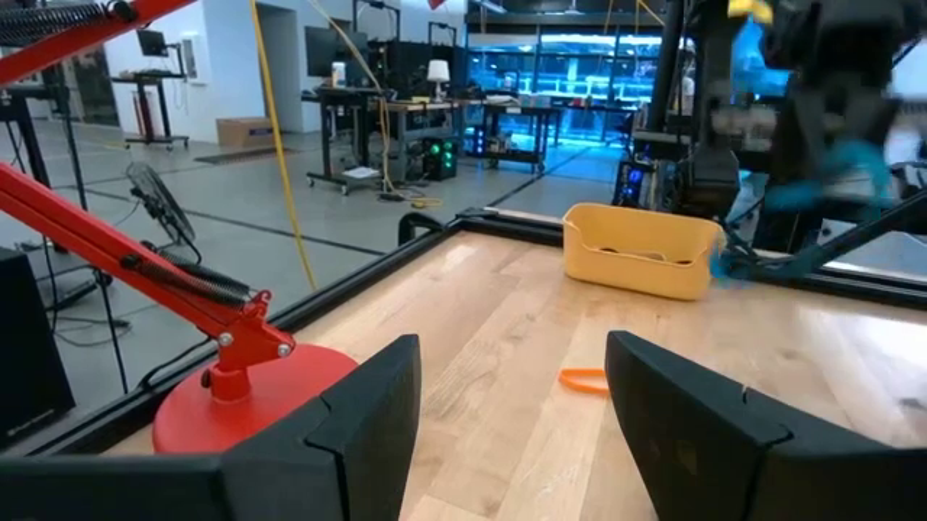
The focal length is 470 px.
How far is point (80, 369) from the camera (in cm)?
176.3
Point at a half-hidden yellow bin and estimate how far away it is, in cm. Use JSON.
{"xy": [616, 233], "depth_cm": 70.8}
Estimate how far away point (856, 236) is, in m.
0.605
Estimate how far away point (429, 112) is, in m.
4.793
